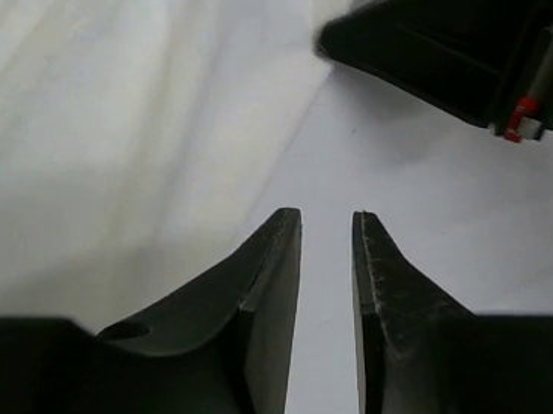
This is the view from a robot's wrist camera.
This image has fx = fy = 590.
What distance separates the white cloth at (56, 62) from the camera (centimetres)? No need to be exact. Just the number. 21
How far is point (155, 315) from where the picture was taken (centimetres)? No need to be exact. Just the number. 9
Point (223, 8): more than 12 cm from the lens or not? Yes.
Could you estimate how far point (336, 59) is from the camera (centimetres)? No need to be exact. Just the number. 25
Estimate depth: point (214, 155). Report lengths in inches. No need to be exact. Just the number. 10
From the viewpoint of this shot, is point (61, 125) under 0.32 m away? Yes.
